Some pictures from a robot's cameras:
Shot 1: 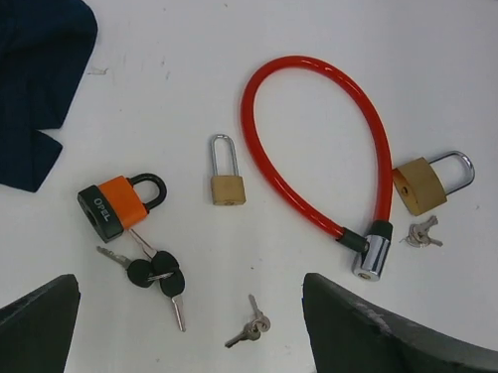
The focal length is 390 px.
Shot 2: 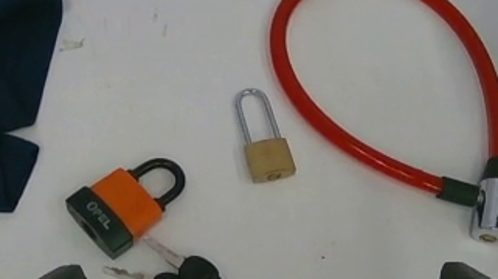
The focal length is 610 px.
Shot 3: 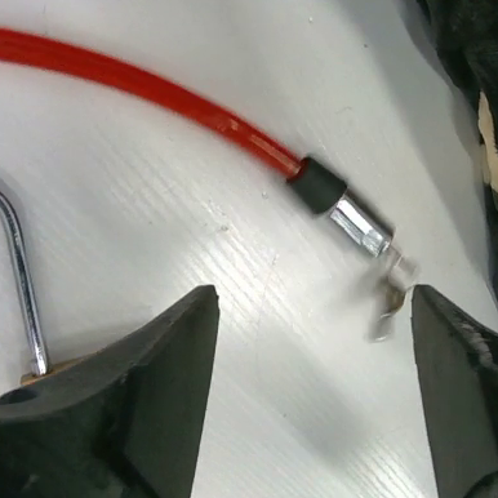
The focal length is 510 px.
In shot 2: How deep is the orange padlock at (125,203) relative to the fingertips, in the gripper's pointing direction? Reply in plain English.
153 mm from the fingertips.
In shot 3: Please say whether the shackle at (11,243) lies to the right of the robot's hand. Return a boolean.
false
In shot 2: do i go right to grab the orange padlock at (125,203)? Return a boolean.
false
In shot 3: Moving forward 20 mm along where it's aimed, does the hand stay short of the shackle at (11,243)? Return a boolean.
true
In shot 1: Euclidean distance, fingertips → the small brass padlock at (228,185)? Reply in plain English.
Approximately 219 mm.
